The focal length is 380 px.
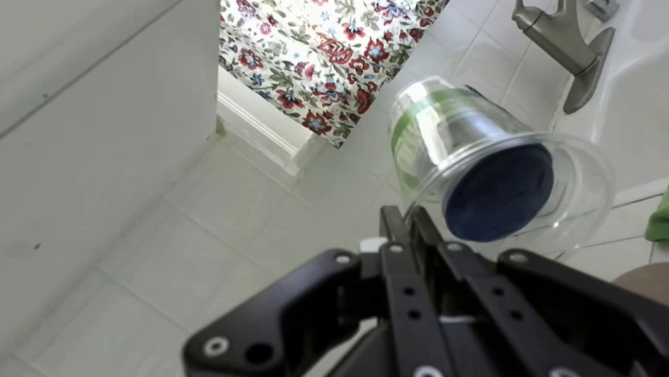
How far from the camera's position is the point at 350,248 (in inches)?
22.26

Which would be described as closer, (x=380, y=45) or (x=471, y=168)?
(x=471, y=168)

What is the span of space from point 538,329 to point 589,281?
0.126 ft

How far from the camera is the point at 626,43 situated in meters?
0.764

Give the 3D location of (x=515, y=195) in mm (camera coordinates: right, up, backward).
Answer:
(79, -3, -169)

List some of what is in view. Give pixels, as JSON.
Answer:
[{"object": "clear plastic cup", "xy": [460, 120]}]

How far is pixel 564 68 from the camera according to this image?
0.890 m

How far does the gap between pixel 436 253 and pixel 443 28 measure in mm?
788

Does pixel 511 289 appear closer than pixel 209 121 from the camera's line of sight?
Yes

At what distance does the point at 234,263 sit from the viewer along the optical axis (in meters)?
0.507

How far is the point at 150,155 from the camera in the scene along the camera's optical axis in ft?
1.310

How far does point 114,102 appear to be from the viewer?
28.5 cm

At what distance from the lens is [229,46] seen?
55.6 centimetres

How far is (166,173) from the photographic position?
472 mm

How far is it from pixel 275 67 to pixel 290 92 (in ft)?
0.167

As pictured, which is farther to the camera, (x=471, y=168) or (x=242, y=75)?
(x=242, y=75)

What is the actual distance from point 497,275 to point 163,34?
28.7cm

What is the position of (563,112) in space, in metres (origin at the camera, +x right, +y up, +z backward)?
(0.470, 0.159, -0.793)
